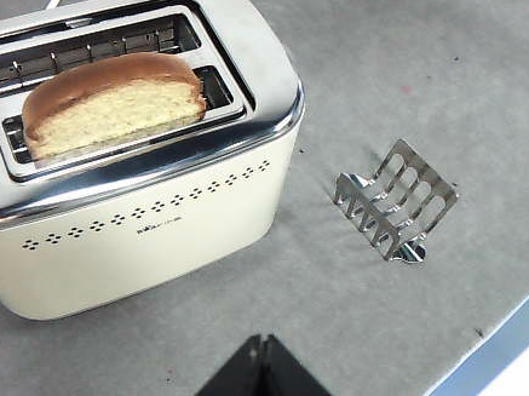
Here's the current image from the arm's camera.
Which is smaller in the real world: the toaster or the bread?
The bread
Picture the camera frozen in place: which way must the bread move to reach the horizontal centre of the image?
Right
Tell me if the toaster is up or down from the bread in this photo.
Down
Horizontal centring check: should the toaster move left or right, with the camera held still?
Right
